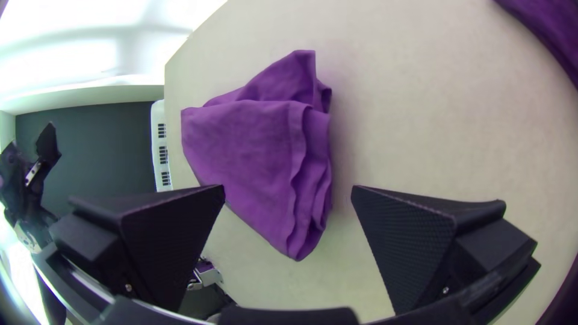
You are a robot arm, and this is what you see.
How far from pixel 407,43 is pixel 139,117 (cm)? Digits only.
172

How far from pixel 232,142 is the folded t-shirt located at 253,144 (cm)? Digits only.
3

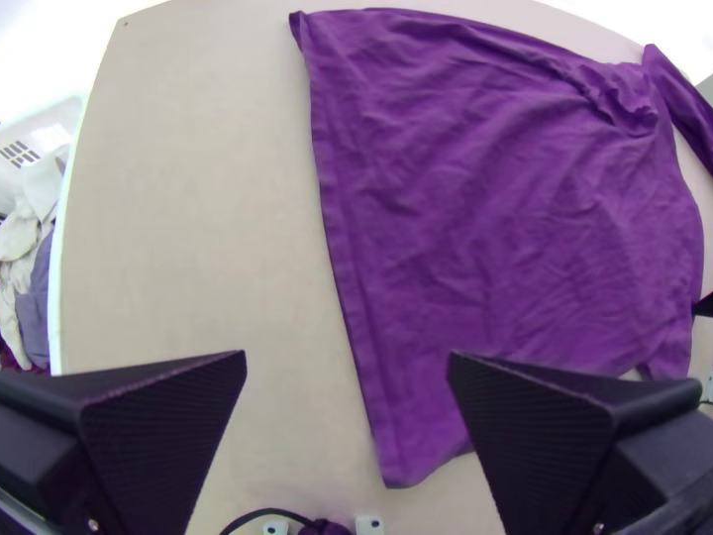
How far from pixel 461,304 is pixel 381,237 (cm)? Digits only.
9

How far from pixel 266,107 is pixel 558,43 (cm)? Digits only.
44

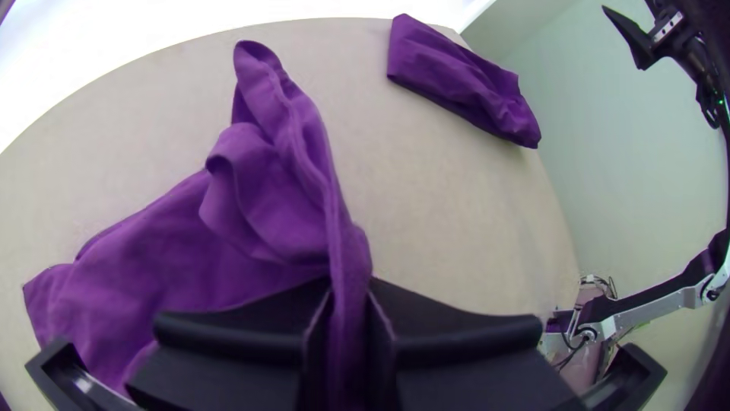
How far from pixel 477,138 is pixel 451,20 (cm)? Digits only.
59

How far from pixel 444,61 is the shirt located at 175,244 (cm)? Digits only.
40

